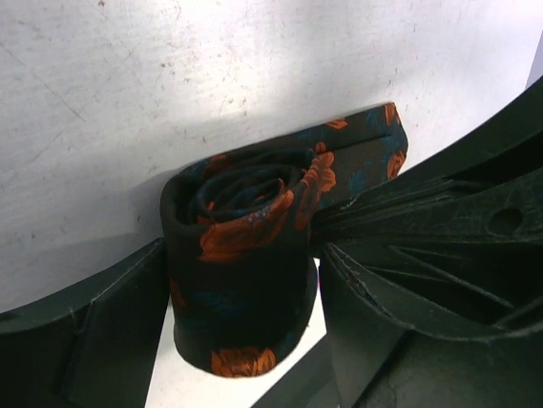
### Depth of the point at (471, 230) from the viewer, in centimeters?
Roughly 11.5 cm.

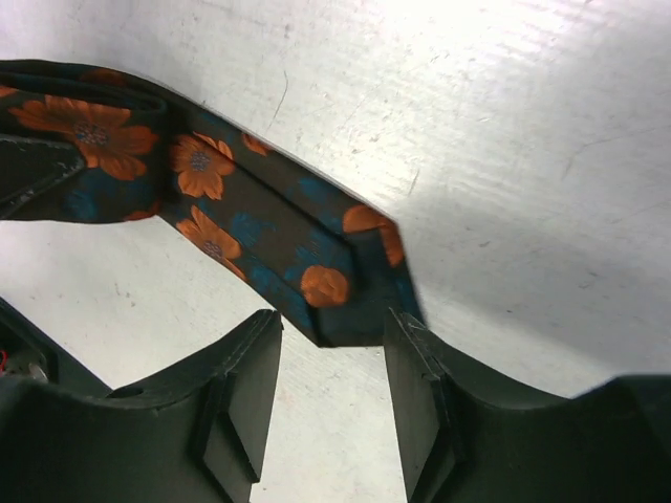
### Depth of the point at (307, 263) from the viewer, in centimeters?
Roughly 18.4 cm.

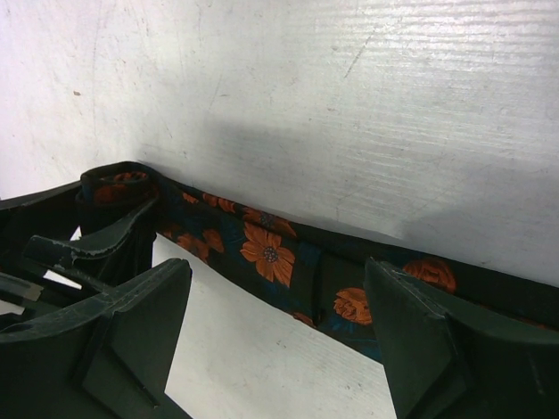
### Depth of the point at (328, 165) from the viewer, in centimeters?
Roughly 17.0 cm.

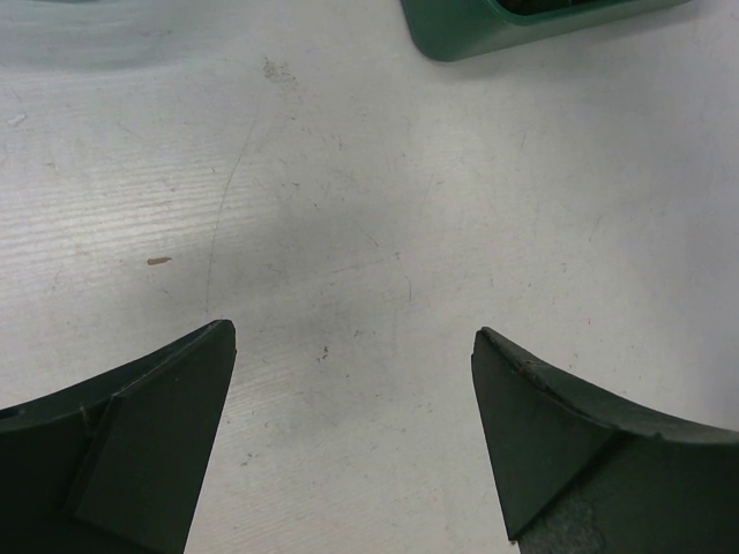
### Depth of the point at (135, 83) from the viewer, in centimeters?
Roughly 24.1 cm.

